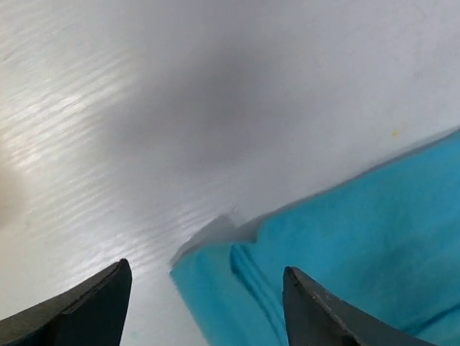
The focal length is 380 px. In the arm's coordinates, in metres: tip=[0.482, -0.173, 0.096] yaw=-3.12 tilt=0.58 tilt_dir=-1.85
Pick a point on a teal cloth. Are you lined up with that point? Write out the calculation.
Teal cloth: pixel (421, 242)
Spot straight below the gripper: (185, 214)
Offset right in the image ≈ 0.160 m
Offset up in the image ≈ -0.027 m
Image right, in the arm's axes = (cos(yaw), sin(yaw)) = (cos(-3.12), sin(-3.12)) = (-1.000, -0.022)
Image up, in the arm's axes = (-sin(yaw), cos(yaw)) = (0.022, -1.000)
Move = offset right × image right + offset up × image up = 0.160 × (-1.000, -0.022) + (-0.027) × (0.022, -1.000) = (-0.161, 0.023) m
New position = tip + move = (0.482, -0.173) + (-0.161, 0.023) = (0.321, -0.150) m
Length of the move = √((-0.161)² + 0.023²) = 0.163 m
Lined up (within 0.02 m)? 0.163 ≥ 0.02, so no
